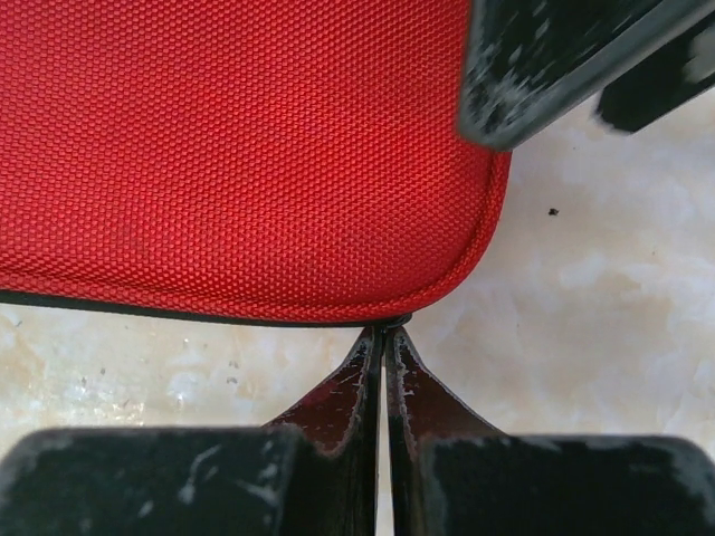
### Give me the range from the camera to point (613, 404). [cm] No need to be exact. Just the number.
22

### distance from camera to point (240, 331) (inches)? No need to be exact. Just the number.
9

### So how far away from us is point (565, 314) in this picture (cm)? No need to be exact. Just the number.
22

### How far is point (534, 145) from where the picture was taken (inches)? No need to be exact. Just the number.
9

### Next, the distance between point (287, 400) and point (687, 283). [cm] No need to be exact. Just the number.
20

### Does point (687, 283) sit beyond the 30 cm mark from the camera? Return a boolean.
False

